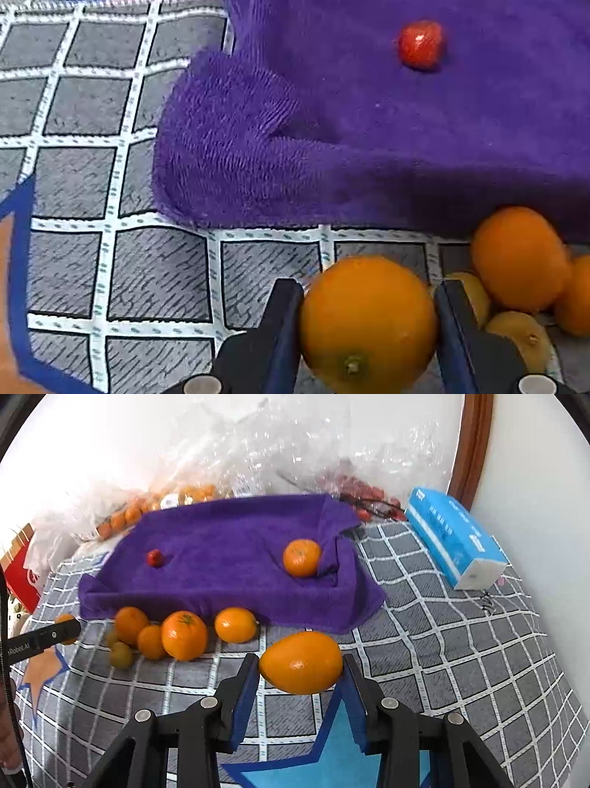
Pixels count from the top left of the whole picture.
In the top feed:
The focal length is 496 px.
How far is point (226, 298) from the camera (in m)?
0.162
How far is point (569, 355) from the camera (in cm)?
17.8
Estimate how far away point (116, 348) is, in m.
0.138
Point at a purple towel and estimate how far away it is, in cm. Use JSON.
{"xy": [497, 61], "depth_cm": 26.7}
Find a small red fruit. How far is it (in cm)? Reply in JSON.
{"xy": [422, 45], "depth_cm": 23.0}
